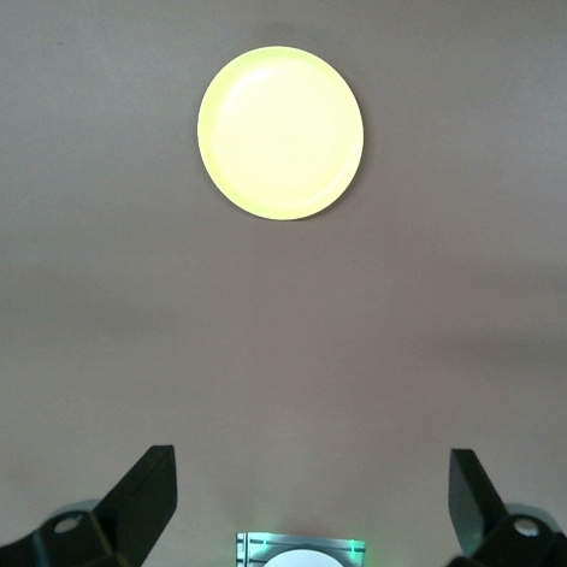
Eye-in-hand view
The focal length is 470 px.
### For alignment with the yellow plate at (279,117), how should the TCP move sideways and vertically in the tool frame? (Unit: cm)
6.3 cm left / 21.3 cm up

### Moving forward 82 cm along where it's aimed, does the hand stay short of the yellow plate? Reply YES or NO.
NO

